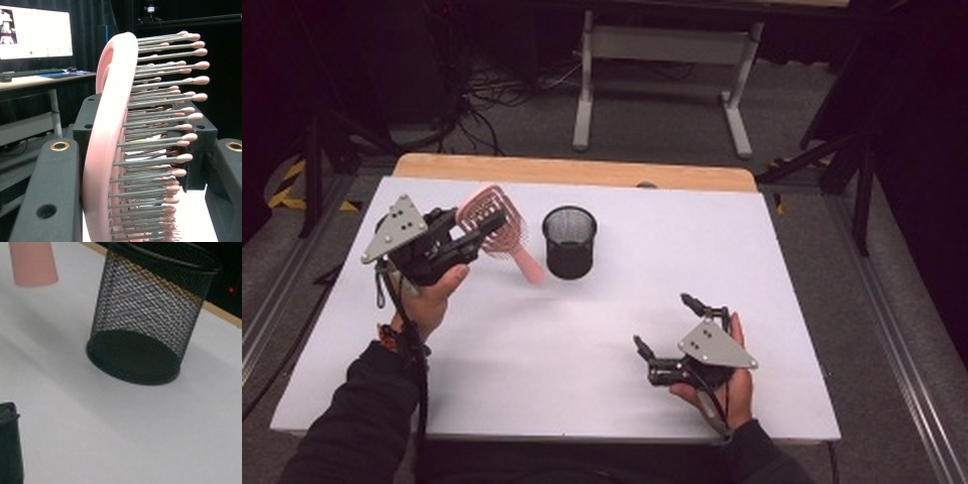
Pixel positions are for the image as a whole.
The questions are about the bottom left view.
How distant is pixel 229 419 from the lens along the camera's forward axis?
272 mm

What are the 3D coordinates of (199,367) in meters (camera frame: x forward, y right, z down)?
(0.336, 0.074, 0.005)

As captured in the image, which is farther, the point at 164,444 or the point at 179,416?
the point at 179,416

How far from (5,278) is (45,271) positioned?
0.600 ft

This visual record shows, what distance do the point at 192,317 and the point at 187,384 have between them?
0.060 m

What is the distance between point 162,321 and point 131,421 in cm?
7.6

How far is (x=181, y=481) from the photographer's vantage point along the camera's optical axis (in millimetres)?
204

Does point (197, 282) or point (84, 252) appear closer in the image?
point (197, 282)

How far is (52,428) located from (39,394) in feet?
0.110

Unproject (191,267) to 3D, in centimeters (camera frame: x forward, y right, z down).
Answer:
(24.0, 4.7, -6.2)

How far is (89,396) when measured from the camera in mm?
257

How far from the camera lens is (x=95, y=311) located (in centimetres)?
29.0

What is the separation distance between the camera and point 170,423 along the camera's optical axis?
25.2 centimetres

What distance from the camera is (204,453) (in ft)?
0.759

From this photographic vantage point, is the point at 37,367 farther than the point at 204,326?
No

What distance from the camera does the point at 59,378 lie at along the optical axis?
0.269 meters

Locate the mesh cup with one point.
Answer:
(152, 306)

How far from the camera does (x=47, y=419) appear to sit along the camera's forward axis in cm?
22.6
